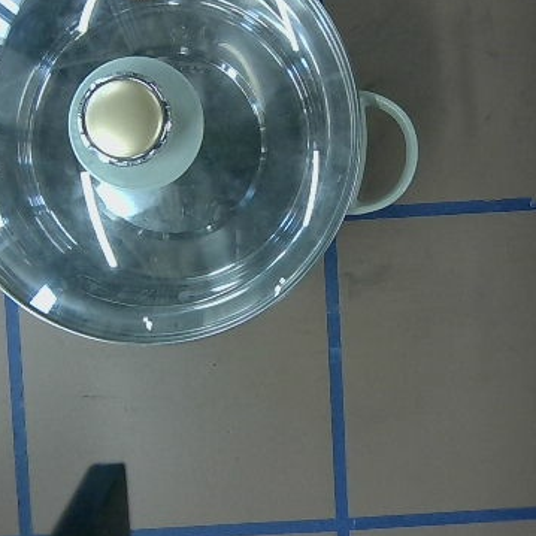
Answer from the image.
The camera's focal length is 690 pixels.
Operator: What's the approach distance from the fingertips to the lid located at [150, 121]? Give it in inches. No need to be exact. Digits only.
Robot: 7
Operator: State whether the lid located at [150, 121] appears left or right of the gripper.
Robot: left
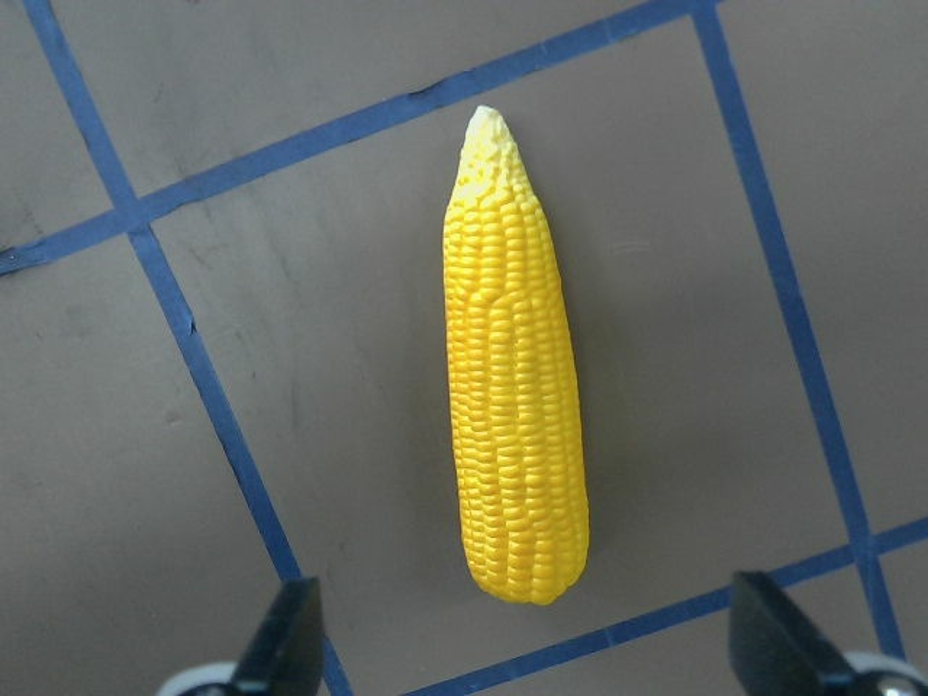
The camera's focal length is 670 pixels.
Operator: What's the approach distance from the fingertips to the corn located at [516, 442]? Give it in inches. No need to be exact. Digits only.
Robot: 3
